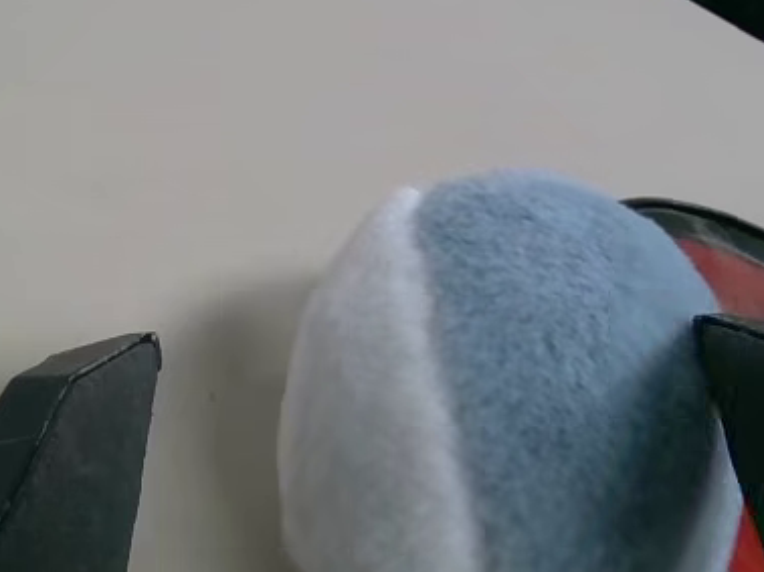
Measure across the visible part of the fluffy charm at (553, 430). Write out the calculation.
Physical size ≈ 5.5 cm
Edges: (280, 449), (713, 419)
Size in the image = sqrt((713 - 280)^2 + (449 - 419)^2) = 434 px
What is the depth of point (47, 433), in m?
0.071
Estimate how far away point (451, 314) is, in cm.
9.4
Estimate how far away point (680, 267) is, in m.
0.112
